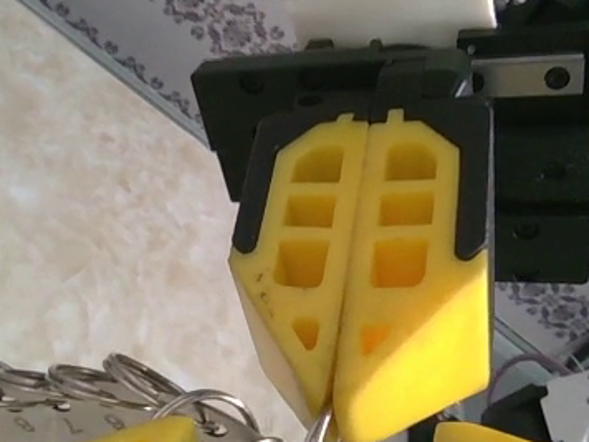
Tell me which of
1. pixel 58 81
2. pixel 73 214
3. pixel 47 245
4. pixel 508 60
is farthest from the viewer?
pixel 58 81

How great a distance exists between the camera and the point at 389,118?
0.139 meters

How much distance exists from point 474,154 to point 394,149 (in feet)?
0.053

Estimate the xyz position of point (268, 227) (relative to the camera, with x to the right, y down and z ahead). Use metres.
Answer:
(-0.005, 0.001, 0.132)

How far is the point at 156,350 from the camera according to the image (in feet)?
1.519

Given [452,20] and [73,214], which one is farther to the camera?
[73,214]

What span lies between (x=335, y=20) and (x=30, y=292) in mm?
328

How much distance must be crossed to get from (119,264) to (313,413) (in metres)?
0.396

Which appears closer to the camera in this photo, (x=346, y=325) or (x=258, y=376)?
(x=346, y=325)

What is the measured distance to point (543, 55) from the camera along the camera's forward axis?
155 millimetres

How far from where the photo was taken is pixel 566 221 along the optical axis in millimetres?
167

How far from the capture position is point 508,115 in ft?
0.538

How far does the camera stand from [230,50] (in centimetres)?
67.5

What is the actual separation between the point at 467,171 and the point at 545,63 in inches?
1.85

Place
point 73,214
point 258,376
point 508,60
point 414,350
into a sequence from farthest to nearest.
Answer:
point 258,376 → point 73,214 → point 508,60 → point 414,350

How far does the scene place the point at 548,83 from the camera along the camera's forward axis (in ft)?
0.518

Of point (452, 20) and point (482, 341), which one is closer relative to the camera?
point (482, 341)

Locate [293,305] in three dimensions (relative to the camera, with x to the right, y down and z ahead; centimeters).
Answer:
(0.0, 1.6, 12.1)

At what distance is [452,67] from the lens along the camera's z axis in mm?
144

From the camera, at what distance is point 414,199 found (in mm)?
128

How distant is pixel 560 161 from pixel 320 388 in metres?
0.091

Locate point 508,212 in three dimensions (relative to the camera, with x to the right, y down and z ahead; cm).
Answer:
(5.7, -0.2, 17.1)

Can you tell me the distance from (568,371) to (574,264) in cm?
75.9
